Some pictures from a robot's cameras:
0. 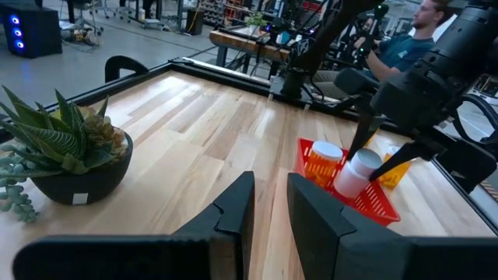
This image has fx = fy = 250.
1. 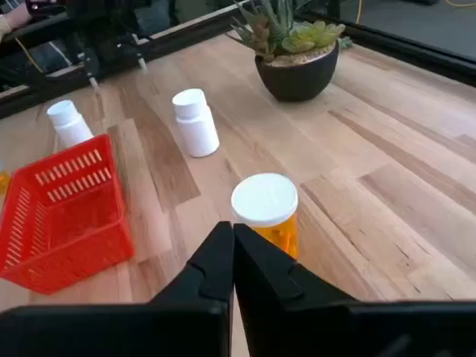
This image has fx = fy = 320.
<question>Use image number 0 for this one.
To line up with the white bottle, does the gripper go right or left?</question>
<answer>right</answer>
